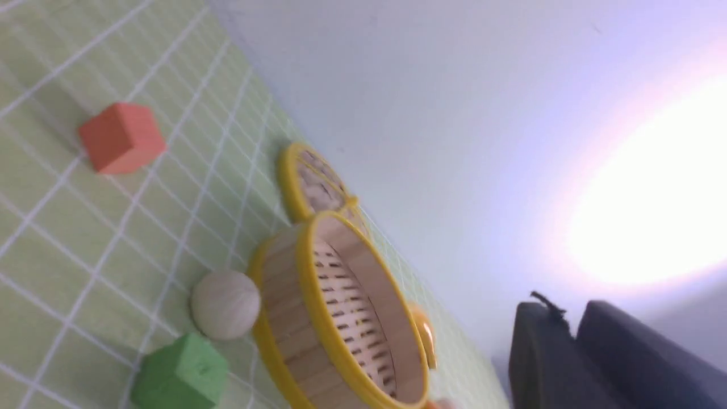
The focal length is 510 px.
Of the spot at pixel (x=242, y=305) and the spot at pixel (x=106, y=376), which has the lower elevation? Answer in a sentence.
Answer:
It's the spot at pixel (x=106, y=376).
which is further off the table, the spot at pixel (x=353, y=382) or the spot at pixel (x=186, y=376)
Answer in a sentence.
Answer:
The spot at pixel (x=353, y=382) is higher.
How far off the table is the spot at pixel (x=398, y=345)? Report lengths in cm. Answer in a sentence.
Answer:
Its height is 3.9 cm.
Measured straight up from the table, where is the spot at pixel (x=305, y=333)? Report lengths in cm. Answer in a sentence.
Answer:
It's 4.0 cm up.
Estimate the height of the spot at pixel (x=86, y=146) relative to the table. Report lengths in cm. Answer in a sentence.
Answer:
It's 0.0 cm up.
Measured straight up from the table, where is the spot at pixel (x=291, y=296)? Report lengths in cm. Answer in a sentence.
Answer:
Its height is 3.9 cm.
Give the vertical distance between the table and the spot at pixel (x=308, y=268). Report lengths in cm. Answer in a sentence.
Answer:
It's 6.0 cm up.
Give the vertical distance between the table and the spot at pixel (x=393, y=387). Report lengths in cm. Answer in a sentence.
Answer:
Its height is 2.9 cm.
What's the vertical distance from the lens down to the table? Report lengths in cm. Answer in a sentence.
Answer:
The camera is at 22.9 cm.
